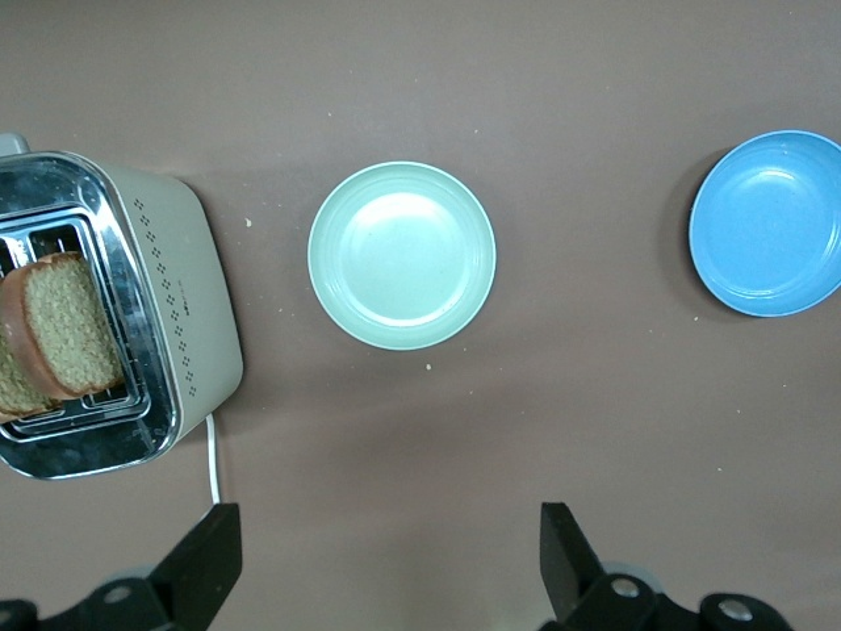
### Measuring in pixels up from the bottom edge of the photo, is the toaster at <138, 226> at a greater height than the bread at <57, 331>?
yes

### To centre the toaster at <138, 226> in a zoomed-in view, which direction should the view window pan, left or right?
left

### Which image half, left or right, should the arm drop a lid in so it shares a side with the bread at <57, 331>?
left

